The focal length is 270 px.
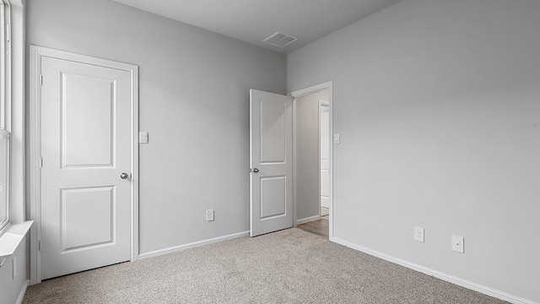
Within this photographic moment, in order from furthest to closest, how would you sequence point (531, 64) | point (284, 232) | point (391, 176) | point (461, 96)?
point (284, 232)
point (391, 176)
point (461, 96)
point (531, 64)

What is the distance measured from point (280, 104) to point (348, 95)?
100 cm

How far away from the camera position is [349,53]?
3.14 m

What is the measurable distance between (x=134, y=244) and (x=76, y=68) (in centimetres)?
177

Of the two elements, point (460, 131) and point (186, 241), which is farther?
point (186, 241)

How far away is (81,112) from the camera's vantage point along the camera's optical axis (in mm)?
2443

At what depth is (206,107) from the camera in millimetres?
3229

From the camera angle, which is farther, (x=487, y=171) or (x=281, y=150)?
(x=281, y=150)

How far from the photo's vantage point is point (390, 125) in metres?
2.76

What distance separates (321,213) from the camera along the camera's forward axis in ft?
16.0

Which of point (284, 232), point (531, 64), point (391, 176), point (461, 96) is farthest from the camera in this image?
point (284, 232)

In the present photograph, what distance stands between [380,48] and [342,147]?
1.16m

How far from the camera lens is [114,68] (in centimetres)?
261

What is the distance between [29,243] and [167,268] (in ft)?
3.70

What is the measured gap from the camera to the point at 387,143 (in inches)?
110

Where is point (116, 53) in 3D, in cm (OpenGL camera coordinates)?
(-152, 98, -264)

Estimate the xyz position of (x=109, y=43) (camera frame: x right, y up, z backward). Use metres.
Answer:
(-1.57, 1.06, -2.60)

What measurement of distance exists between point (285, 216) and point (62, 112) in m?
2.86

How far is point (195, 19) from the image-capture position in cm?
298

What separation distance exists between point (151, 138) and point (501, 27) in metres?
3.25

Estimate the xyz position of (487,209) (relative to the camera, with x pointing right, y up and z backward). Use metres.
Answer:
(1.72, -0.46, -2.10)

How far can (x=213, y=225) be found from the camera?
129 inches
